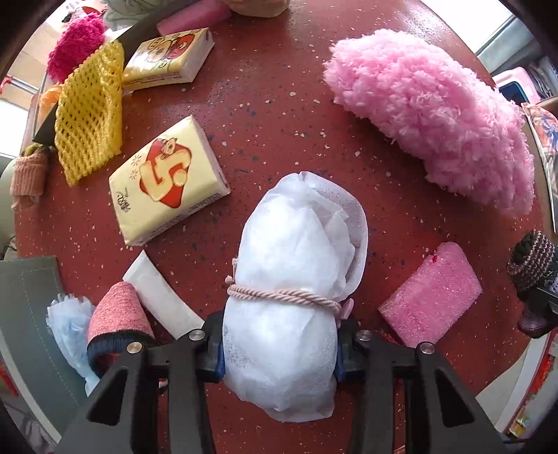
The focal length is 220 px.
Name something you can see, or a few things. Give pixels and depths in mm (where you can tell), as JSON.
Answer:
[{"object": "red sock", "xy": [115, 314]}, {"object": "red speckled table", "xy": [271, 104], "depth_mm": 126}, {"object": "yellow foam net", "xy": [90, 115]}, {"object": "pink sponge", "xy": [432, 293], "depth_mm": 102}]

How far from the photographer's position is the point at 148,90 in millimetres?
127

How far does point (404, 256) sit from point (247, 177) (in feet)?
0.369

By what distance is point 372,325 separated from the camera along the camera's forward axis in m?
0.124

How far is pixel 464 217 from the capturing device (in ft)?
0.399

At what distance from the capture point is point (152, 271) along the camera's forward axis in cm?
12.7

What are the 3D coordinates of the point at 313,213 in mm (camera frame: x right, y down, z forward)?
(13, -10, 87)

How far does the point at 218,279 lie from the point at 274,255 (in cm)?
6.2

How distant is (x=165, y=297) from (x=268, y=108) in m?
0.145

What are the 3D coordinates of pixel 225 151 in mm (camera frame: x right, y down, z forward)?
(-36, -56, 126)

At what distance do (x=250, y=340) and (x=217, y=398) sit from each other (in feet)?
0.360

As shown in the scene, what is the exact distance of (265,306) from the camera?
74 mm

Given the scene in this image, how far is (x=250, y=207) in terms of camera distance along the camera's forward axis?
126mm

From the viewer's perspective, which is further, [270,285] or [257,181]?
[257,181]

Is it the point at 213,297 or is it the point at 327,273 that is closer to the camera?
the point at 327,273

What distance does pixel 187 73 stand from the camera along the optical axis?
114mm

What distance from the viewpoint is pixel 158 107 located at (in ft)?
0.419

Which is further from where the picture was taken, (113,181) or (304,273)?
(113,181)
